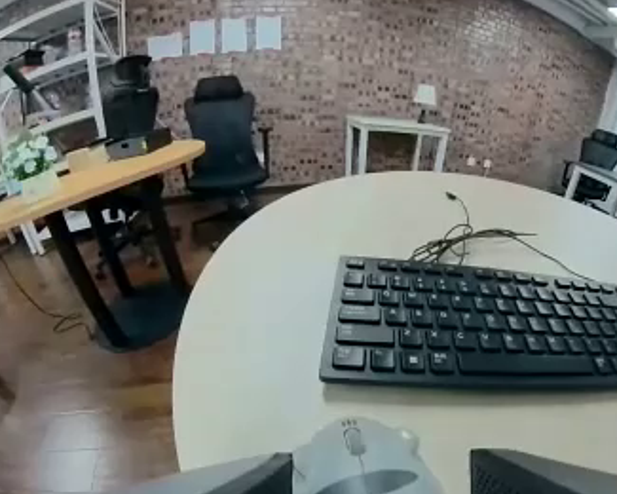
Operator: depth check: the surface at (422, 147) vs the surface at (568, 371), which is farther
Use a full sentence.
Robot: In terms of distance to the camera, between the surface at (422, 147) and the surface at (568, 371) the larger belongs to the surface at (422, 147).
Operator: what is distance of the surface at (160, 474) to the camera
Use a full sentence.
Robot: The distance from the camera to the surface at (160, 474) comes out to 74.9 cm.
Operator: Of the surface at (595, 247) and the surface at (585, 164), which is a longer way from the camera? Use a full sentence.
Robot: Seen from the camera, of the surface at (595, 247) and the surface at (585, 164) the further one is the surface at (585, 164).
